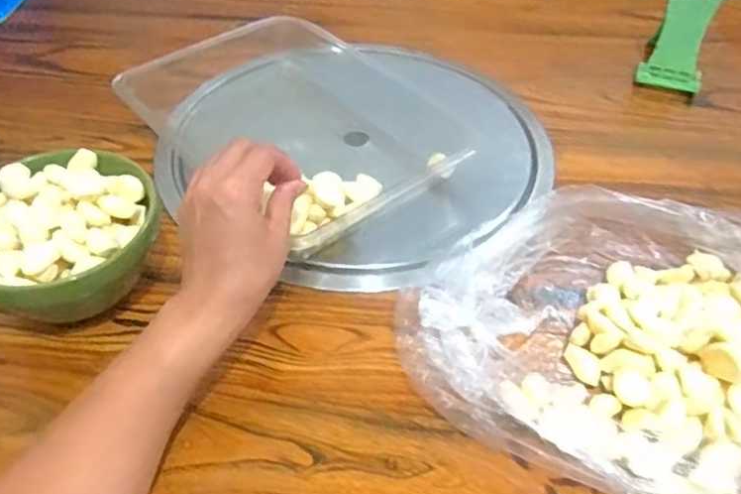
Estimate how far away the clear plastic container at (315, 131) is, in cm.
65.0
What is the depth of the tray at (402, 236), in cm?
64.8
